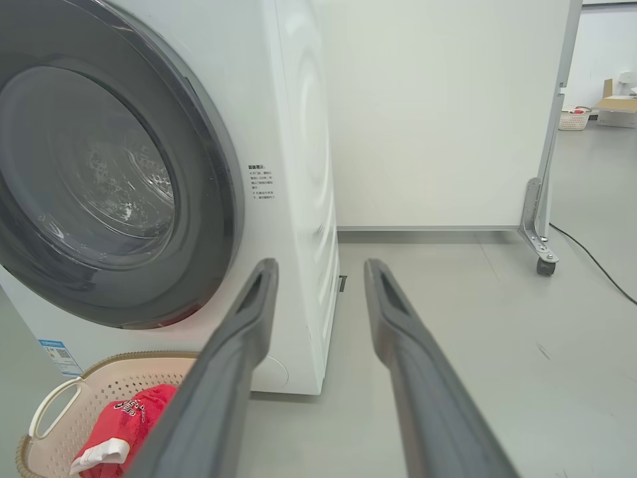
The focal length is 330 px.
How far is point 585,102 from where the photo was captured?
2796 millimetres

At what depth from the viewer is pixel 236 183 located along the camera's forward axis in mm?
431

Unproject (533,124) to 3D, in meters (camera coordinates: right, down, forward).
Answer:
(0.575, -0.306, 0.912)

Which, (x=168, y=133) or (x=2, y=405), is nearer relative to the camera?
(x=168, y=133)

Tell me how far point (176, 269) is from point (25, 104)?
30.2 cm

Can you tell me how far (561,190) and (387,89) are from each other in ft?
3.460

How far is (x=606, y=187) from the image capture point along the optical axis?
4.692 feet

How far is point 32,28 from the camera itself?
14.24 inches

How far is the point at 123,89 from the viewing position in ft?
1.261

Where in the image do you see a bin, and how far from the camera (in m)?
[621,109], 2.599 m

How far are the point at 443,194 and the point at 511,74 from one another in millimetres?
348

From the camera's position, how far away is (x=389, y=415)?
592mm

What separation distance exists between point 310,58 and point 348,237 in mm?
812

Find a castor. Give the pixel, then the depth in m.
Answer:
(545, 265), 0.911 m

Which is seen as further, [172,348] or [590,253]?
[590,253]

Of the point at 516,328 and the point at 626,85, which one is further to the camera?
the point at 626,85

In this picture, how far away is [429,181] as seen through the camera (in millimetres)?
1037

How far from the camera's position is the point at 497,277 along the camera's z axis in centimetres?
94.7

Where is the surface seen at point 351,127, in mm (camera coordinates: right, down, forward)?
(95, -328, 1002)
